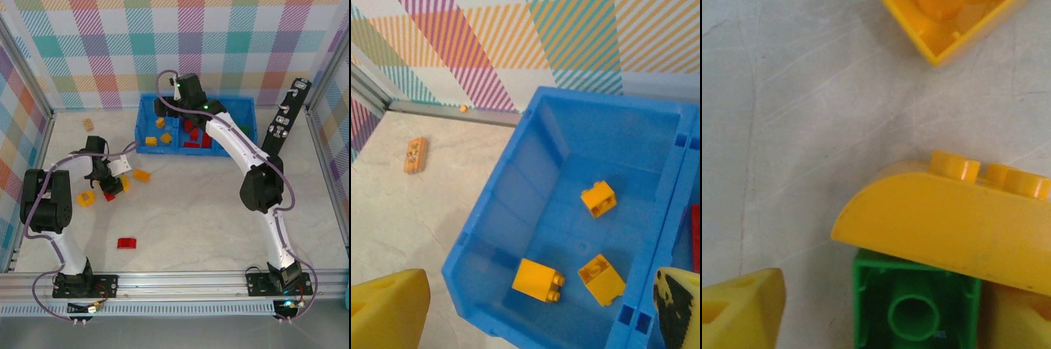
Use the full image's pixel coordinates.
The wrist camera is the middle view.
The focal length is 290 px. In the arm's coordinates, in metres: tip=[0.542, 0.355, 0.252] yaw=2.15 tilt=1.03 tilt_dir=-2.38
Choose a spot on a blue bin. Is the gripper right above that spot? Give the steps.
Blue bin: pixel (525, 167)
Where the gripper would land: (608, 325)
Gap right in the picture ≈ -0.058 m
Gap up in the picture ≈ 0.144 m
Picture right, in the arm's axes = (cos(yaw), sin(yaw)) = (cos(2.15), sin(2.15)) = (-0.547, 0.837)
Picture up, in the arm's axes = (-sin(yaw), cos(yaw)) = (-0.837, -0.547)
Move = gap right × picture right + gap up × picture up = -0.058 × (-0.547, 0.837) + 0.144 × (-0.837, -0.547) = (-0.089, -0.127) m
Goal = tip + move = (0.542, 0.355) + (-0.089, -0.127) = (0.453, 0.228) m
Distance to move = √((-0.089)² + (-0.127)²) = 0.155 m
Lined up (within 0.02 m)? 0.155 ≥ 0.02, so no
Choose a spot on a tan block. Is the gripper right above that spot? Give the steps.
Tan block: pixel (416, 155)
Where the gripper would land: (608, 325)
Gap right in the picture ≈ -0.268 m
Gap up in the picture ≈ 0.251 m
Picture right, in the arm's axes = (cos(yaw), sin(yaw)) = (cos(2.15), sin(2.15)) = (-0.547, 0.837)
Picture up, in the arm's axes = (-sin(yaw), cos(yaw)) = (-0.837, -0.547)
Move = gap right × picture right + gap up × picture up = -0.268 × (-0.547, 0.837) + 0.251 × (-0.837, -0.547) = (-0.063, -0.362) m
Goal = tip + move = (0.542, 0.355) + (-0.063, -0.362) = (0.479, -0.007) m
Distance to move = √((-0.063)² + (-0.362)²) = 0.367 m
Lined up (within 0.02 m)? 0.367 ≥ 0.02, so no
